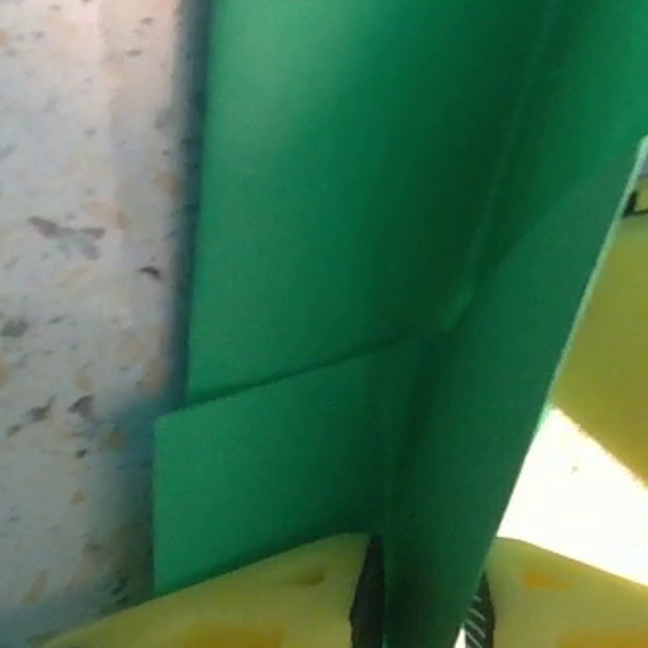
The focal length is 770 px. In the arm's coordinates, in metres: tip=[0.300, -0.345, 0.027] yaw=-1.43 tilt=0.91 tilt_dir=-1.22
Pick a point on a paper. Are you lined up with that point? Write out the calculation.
Paper: at (375, 109)
Going straight down, the gripper lands at: (422, 570)
Offset right in the picture: about 0.004 m
Offset up in the picture: about 0.054 m
Picture right, in the arm's axes = (cos(yaw), sin(yaw)) = (cos(-1.43), sin(-1.43)) = (0.140, -0.990)
Picture up, in the arm's axes = (-sin(yaw), cos(yaw)) = (0.990, 0.140)
Move = offset right * picture right + offset up * picture up = 0.004 * (0.140, -0.990) + 0.054 * (0.990, 0.140) = (0.054, 0.004) m
New position = tip + move = (0.300, -0.345) + (0.054, 0.004) = (0.354, -0.341) m
Distance to move = sqrt(0.054^2 + 0.004^2) = 0.054 m
Lined up (within 0.02 m)? 0.054 >= 0.02, so no
